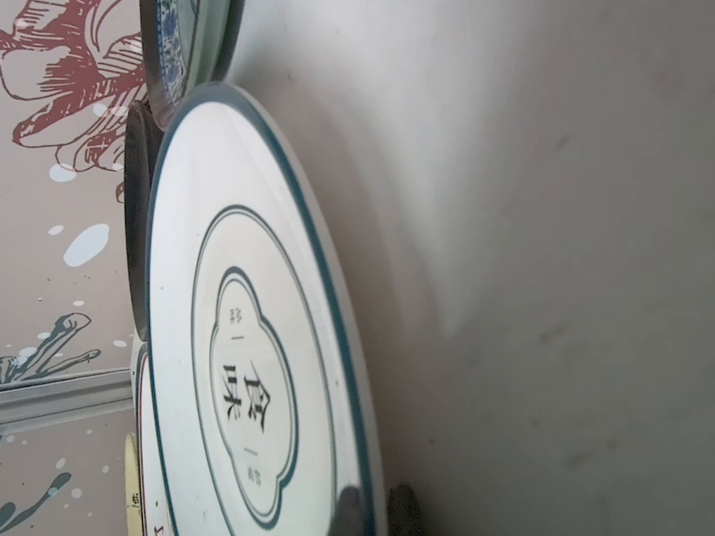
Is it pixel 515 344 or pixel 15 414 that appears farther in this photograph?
pixel 15 414

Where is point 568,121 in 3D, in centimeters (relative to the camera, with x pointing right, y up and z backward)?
(2.8, 1.8, -6.1)

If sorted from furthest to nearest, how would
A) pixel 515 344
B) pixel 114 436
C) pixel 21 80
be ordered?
pixel 114 436, pixel 21 80, pixel 515 344

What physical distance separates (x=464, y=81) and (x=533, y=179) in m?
0.021

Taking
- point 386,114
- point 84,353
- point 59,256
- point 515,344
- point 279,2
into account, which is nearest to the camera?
point 515,344

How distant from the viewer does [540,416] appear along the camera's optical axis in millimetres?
69

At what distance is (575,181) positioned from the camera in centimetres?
6.1

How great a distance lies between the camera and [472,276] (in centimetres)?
7.9

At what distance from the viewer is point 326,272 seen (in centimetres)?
8.6

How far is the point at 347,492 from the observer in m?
0.092

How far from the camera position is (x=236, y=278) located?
16.3 centimetres

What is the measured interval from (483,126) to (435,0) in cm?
2.5

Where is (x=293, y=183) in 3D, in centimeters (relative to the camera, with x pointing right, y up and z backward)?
(-1.2, 1.6, -9.2)

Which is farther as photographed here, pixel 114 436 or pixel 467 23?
pixel 114 436

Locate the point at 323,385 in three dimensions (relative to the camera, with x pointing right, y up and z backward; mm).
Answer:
(-8, -26, -117)

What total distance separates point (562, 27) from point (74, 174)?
16.16 inches

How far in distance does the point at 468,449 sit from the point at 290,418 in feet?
0.213

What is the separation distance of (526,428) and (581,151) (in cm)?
3.9

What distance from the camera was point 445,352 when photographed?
8.6 cm

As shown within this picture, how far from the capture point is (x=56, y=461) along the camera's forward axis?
606 mm

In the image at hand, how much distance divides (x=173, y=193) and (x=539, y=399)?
17.0 cm

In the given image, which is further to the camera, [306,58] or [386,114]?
[306,58]

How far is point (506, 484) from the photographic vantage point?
0.076 metres
